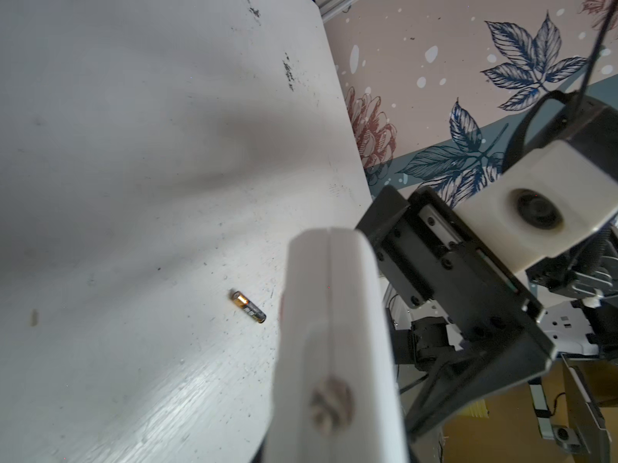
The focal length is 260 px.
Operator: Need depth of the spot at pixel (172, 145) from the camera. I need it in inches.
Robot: 9.5 in
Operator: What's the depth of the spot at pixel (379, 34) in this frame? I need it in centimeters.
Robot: 66.2 cm
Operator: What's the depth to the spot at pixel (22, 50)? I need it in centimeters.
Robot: 17.0 cm
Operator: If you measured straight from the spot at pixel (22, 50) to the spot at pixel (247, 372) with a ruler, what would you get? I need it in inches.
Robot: 10.6 in
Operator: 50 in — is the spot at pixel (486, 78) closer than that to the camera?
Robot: Yes
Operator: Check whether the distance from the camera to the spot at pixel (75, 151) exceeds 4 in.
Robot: Yes
